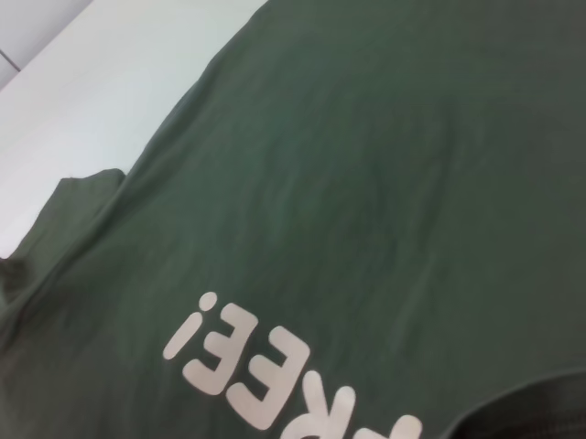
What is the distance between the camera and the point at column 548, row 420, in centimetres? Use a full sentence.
Measured from the camera, the point at column 548, row 420 is 24.7 cm away.
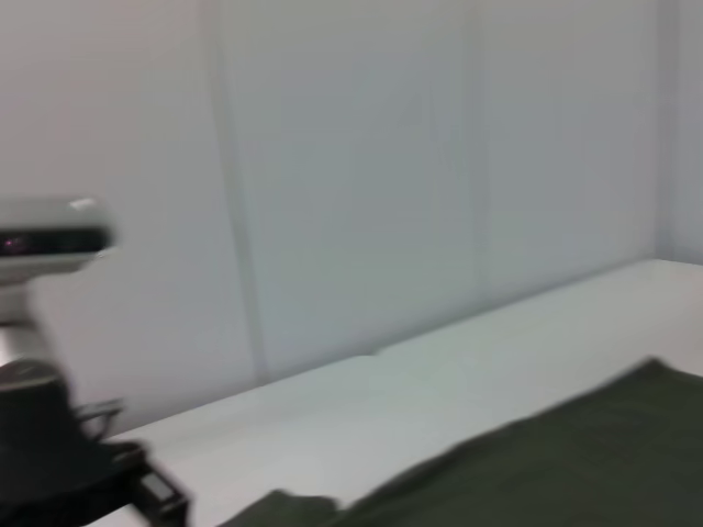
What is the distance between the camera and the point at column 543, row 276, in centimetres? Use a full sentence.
Measured from the camera, the point at column 543, row 276 is 110.1 cm away.
